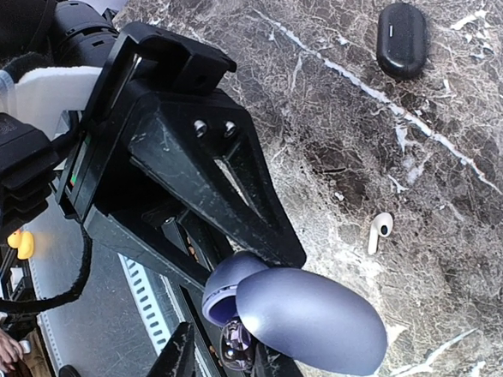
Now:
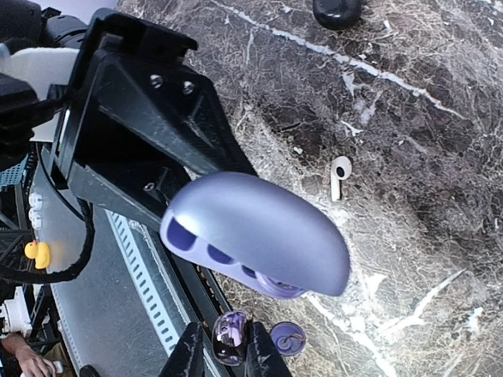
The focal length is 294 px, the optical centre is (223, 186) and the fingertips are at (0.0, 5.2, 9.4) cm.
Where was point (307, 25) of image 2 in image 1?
[364, 64]
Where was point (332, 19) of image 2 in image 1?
[394, 67]
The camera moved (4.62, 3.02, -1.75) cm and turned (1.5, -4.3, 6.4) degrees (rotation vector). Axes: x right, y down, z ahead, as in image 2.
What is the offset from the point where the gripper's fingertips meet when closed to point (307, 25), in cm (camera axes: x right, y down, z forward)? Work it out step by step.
In image 1: (364, 64)
Lens distortion: too large to triangulate
Depth by eye ≈ 21.6 cm
Right of the camera ≈ 7.1 cm
Down from the camera ≈ -13.6 cm
Offset = (right, down, depth) − fingertips = (7.1, -13.6, 21.6) − (0.0, 5.2, 9.4) = (7.1, -18.8, 12.2) cm
Between the fingers? no
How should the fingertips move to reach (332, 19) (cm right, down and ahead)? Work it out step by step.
In image 1: (394, 67)
Lens distortion: too large to triangulate
Depth by eye ≈ 18.4 cm
Right of the camera ≈ 8.1 cm
Down from the camera ≈ -12.4 cm
Offset = (right, down, depth) − fingertips = (8.1, -12.4, 18.4) − (0.0, 5.2, 9.4) = (8.1, -17.6, 9.0) cm
Between the fingers? no
